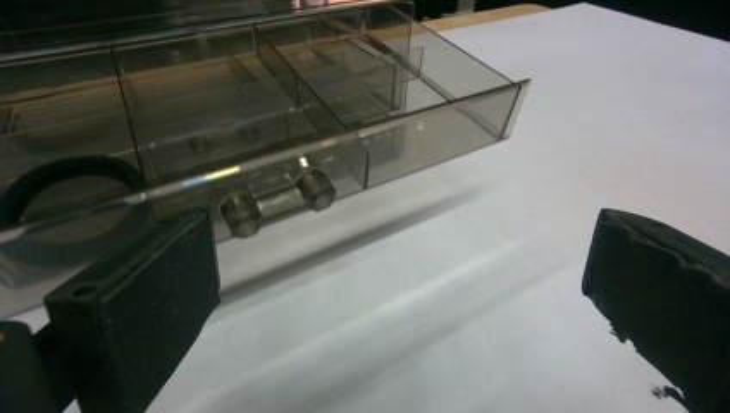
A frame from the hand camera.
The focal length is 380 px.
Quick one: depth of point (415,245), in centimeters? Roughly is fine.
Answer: 21 centimeters
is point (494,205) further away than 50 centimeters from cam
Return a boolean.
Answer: false
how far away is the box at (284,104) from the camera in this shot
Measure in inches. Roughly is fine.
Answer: 7 inches
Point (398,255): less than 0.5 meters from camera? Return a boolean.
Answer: true
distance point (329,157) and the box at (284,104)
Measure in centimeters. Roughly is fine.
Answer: 7 centimeters
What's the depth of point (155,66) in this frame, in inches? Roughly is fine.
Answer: 7 inches
